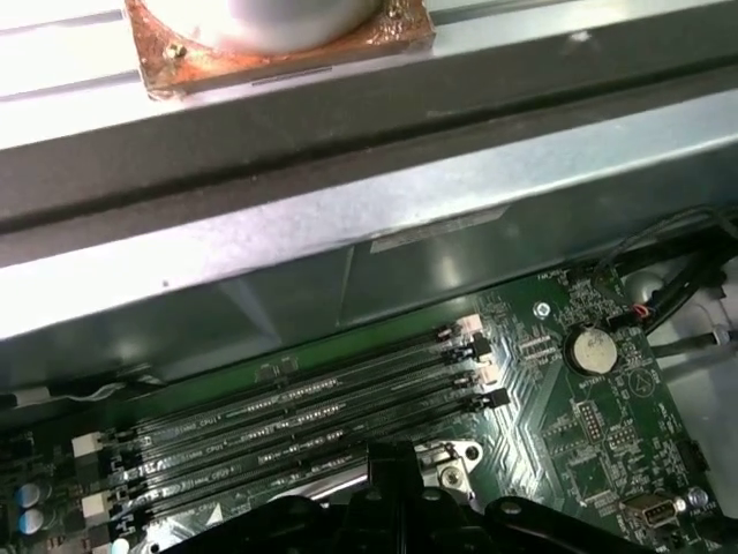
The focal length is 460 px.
(1) Depth estimate for the spot at (x=724, y=418), please.
Solution: ~21.6 cm
(2) which is deeper the spot at (x=268, y=32) or the spot at (x=430, y=502)
Solution: the spot at (x=268, y=32)
(3) What's the distance to the spot at (x=42, y=524) from the camera position?
Solution: ~16.0 cm
